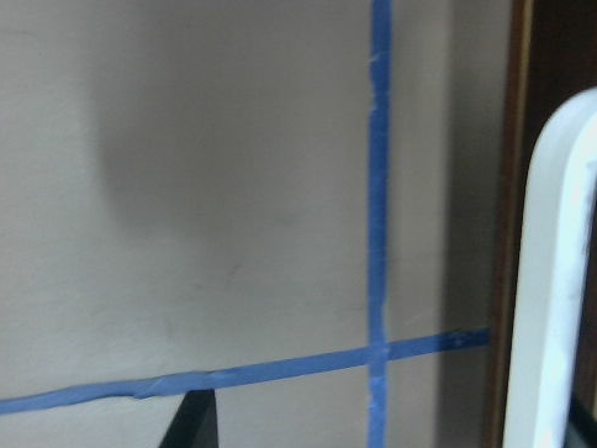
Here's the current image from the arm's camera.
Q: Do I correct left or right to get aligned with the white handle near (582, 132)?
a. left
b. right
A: b
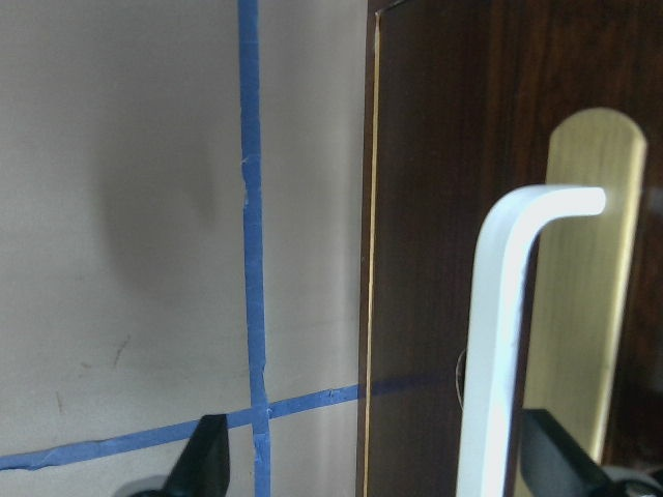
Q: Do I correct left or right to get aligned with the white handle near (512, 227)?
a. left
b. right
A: b
